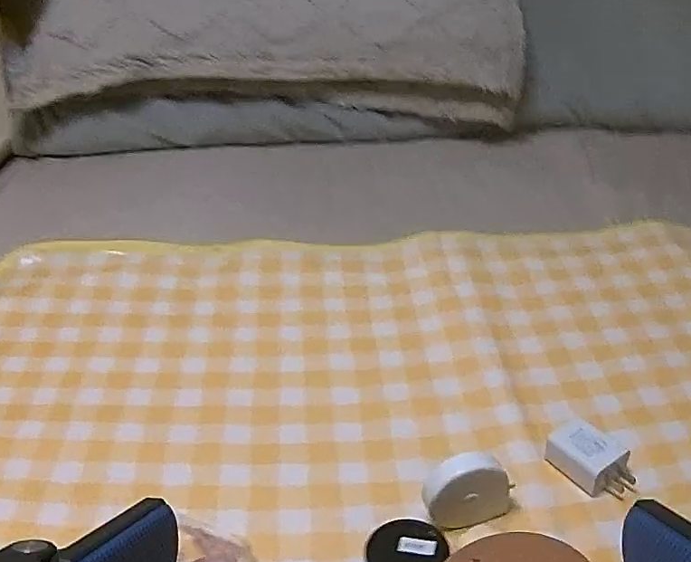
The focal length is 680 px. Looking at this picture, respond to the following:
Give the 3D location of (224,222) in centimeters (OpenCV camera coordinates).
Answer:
(-13.3, -6.6, 73.7)

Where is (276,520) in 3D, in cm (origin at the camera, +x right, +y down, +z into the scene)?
(-4.4, 14.7, 39.9)

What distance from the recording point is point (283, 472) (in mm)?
435

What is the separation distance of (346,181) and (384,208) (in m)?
0.09

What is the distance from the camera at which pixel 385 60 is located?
33.96 inches

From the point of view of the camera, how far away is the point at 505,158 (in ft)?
2.89

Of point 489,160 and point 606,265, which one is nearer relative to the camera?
point 606,265

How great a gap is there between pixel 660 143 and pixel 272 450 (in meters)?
0.78

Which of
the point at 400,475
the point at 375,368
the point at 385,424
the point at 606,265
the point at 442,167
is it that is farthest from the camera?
the point at 442,167

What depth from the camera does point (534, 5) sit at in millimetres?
1013

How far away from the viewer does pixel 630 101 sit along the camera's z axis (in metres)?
0.96

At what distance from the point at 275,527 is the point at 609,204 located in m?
0.56

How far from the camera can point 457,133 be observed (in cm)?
93.9

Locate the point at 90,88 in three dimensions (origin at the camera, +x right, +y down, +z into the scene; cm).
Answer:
(-34.1, -26.1, 83.4)

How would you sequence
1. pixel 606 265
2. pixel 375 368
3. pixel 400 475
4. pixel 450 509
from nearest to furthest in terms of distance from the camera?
pixel 450 509, pixel 400 475, pixel 375 368, pixel 606 265

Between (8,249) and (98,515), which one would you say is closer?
(98,515)

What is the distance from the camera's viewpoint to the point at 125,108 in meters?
0.88

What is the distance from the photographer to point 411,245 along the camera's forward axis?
2.213ft

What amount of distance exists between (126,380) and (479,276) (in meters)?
0.33

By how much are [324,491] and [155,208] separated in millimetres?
455

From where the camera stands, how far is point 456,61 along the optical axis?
85.8 centimetres

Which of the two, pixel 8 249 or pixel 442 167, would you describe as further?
pixel 442 167

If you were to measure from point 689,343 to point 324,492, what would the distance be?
1.113 feet
